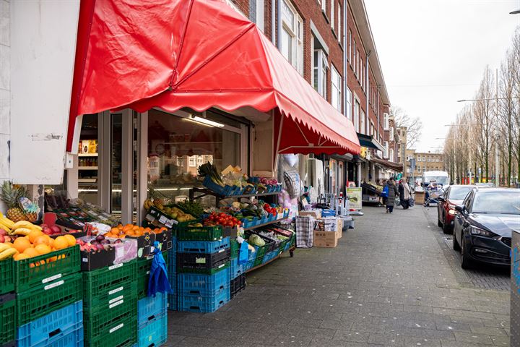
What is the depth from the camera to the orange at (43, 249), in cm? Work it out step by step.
Edge pixels: (34, 248), (50, 248)
Actual span parallel to the image plane ≈ 13.0 cm
Span in pixels = 50 - 34 = 16 px
Focal length ≈ 430 px
Depth = focal length · actual span / span in pixels = 430 · 13.0 / 16 = 349.4 cm
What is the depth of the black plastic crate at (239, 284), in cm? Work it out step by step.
Edge pixels: (244, 274), (230, 298)
Actual span parallel to the image plane ≈ 41.7 cm
Span in pixels = √((244 - 230)² + (298 - 274)²) = 28 px
Depth = focal length · actual span / span in pixels = 430 · 41.7 / 28 = 640.4 cm
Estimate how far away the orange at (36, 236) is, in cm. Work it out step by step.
Edge pixels: (30, 242), (42, 232)
Actual span parallel to the image plane ≈ 13.4 cm
Span in pixels = √((42 - 30)² + (242 - 232)²) = 16 px
Depth = focal length · actual span / span in pixels = 430 · 13.4 / 16 = 360.1 cm
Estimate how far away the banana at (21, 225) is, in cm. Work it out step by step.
Edge pixels: (13, 224), (33, 224)
Actual span parallel to the image plane ≈ 17.3 cm
Span in pixels = 33 - 13 = 20 px
Depth = focal length · actual span / span in pixels = 430 · 17.3 / 20 = 371.9 cm
